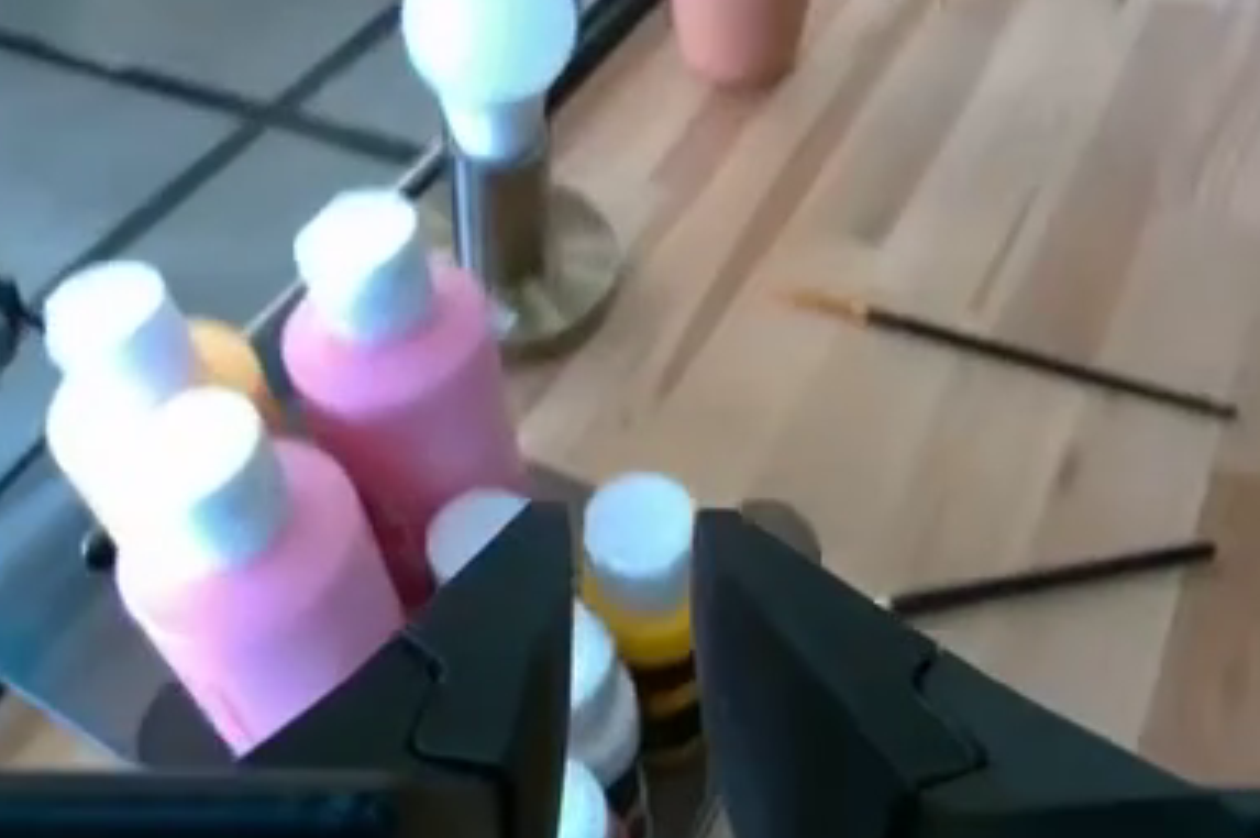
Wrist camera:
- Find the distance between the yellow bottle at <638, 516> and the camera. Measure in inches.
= 9.7
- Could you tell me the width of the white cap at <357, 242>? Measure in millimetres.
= 27
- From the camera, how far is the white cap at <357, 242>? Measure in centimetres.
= 22.8
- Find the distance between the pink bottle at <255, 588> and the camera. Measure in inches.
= 7.9
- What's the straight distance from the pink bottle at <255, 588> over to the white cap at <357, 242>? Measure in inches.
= 3.0
